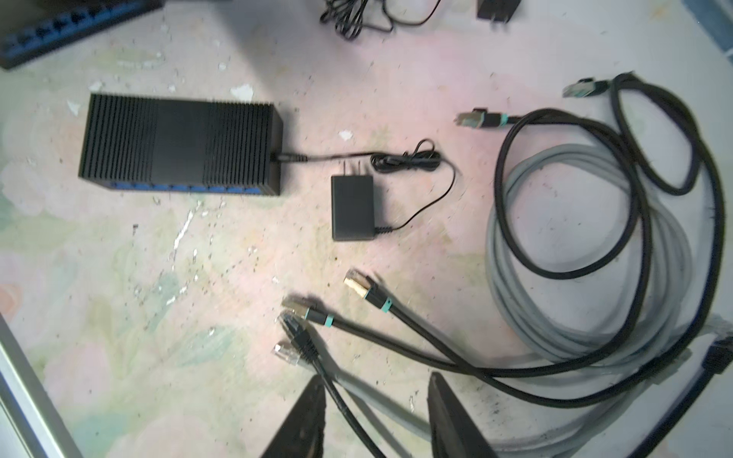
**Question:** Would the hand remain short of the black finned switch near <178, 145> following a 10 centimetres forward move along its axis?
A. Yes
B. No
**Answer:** A

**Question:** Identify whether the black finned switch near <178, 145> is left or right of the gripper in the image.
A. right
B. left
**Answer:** B

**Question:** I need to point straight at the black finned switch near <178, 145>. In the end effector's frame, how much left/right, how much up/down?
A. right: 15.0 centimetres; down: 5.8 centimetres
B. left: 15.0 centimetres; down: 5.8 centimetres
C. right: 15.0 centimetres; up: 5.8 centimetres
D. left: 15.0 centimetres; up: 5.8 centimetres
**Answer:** D

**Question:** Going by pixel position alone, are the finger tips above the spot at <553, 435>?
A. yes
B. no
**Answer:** A

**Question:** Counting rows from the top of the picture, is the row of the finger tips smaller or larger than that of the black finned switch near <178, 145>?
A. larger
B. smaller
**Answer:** A

